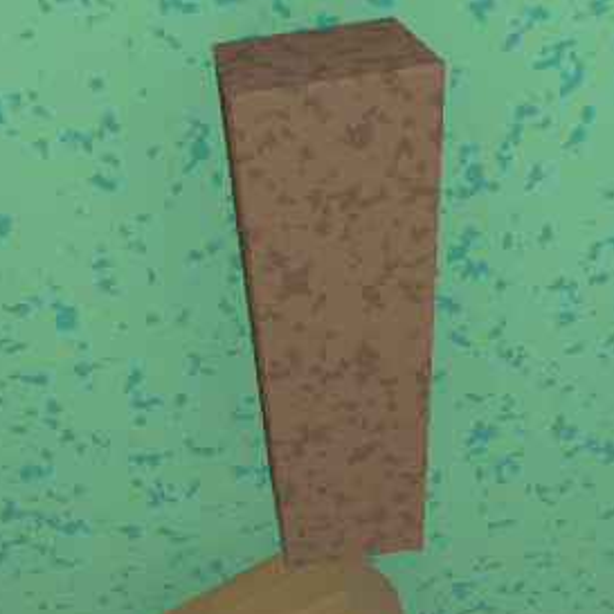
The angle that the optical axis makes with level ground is 56 deg.
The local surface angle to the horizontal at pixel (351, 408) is 0 deg.
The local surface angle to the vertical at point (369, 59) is 0 deg.
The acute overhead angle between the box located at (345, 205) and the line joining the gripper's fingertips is 84 deg.
